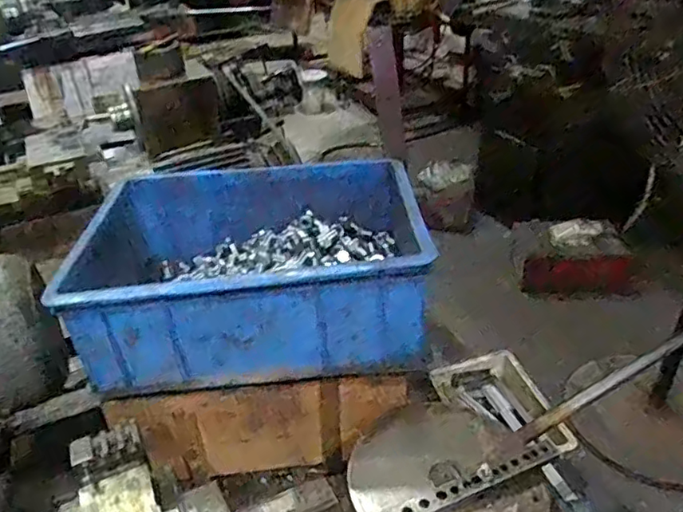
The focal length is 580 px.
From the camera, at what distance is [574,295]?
2360mm

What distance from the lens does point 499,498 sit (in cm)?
55.0

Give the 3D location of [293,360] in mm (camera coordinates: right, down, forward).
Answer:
(-54, 117, 641)

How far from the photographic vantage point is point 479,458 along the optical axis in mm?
601

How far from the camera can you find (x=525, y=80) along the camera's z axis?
2.29 m

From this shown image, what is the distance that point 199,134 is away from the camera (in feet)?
4.05

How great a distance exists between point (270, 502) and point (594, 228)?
1966 millimetres

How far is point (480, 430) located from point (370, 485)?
0.444ft

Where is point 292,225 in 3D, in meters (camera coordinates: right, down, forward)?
(-0.070, -0.044, 0.819)

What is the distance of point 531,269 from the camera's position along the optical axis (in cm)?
239.4

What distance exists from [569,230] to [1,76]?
2.42m

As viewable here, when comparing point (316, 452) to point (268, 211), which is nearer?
point (316, 452)

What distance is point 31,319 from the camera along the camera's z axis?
2.165 ft

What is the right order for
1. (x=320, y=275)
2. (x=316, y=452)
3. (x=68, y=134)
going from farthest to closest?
(x=68, y=134), (x=316, y=452), (x=320, y=275)

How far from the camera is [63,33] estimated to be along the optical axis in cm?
251.7

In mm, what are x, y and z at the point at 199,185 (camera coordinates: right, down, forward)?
(-208, -103, 833)

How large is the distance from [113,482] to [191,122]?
2.775ft

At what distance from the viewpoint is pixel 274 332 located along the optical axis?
2.032 ft

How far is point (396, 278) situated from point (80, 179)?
33.91 inches

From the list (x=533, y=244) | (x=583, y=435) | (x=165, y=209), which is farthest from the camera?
(x=533, y=244)

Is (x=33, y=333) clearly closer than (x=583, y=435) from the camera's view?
Yes

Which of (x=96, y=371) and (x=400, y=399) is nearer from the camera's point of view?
(x=96, y=371)
